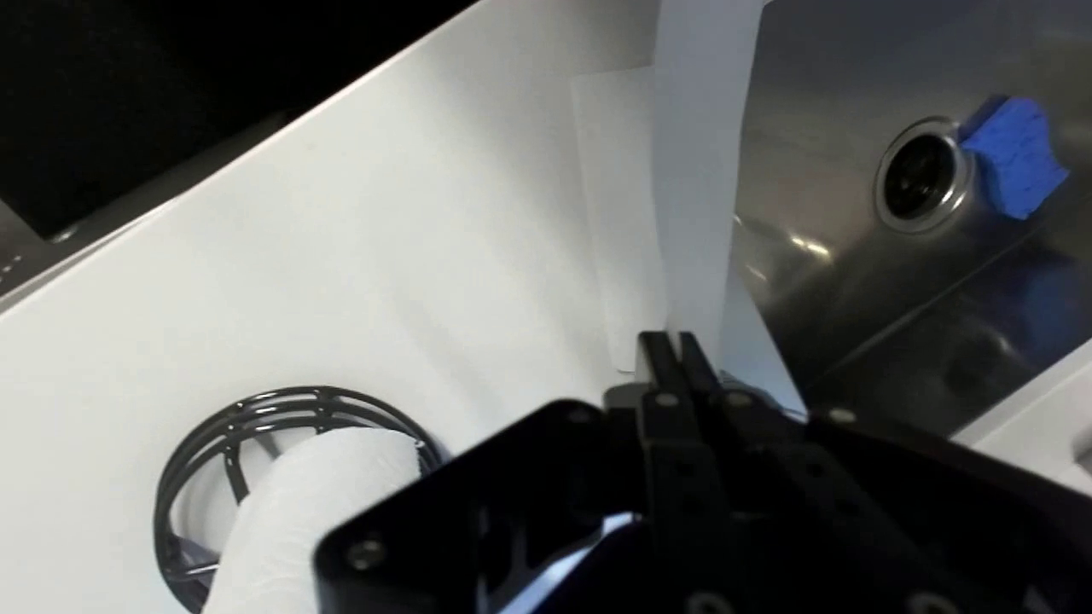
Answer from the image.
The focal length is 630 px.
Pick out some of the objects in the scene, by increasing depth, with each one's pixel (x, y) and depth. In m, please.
white paper towel roll: [323, 481]; 0.306 m
black wire basket: [188, 568]; 0.367 m
blue sponge: [1019, 167]; 0.638 m
stainless steel sink: [871, 249]; 0.660 m

